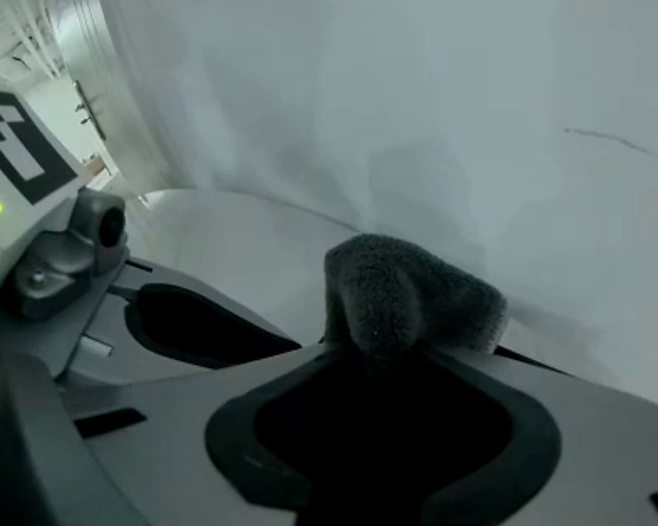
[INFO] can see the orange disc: False
